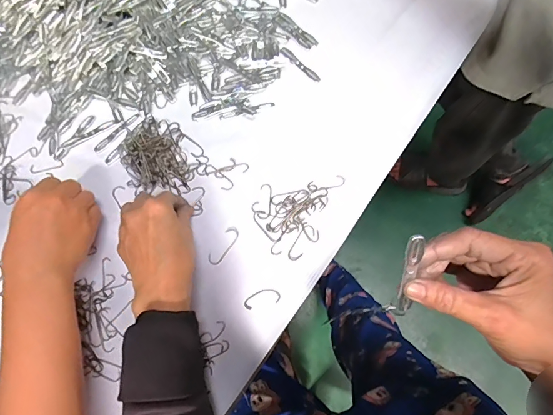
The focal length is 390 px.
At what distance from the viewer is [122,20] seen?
50.0 centimetres

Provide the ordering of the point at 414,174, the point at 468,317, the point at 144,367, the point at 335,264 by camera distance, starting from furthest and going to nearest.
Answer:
1. the point at 414,174
2. the point at 335,264
3. the point at 144,367
4. the point at 468,317

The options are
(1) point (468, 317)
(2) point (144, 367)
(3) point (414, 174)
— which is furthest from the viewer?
(3) point (414, 174)

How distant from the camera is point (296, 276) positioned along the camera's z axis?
1.382 ft

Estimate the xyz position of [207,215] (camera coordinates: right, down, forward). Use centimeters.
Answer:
(-8.0, 1.0, 44.8)

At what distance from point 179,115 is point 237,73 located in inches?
3.61

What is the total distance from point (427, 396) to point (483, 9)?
1.671 ft

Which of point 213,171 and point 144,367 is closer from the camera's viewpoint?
point 144,367

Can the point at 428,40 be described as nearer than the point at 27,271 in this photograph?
No

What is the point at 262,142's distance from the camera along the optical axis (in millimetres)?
471

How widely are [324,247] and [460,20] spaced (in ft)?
1.140

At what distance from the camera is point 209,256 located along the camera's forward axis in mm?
431

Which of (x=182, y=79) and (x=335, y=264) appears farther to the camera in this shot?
(x=335, y=264)

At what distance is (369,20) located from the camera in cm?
52.5

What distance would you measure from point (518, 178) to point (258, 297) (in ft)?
3.250

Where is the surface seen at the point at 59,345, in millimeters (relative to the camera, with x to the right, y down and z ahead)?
(-181, 115, 324)

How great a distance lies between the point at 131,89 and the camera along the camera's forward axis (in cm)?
49.5

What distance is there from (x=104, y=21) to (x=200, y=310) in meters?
0.383

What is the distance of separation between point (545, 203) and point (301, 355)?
3.014 feet

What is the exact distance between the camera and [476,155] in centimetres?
84.8

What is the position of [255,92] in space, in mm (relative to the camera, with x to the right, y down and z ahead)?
(-26, -145, 489)

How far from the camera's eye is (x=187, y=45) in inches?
19.83

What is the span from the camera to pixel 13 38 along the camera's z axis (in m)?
0.501
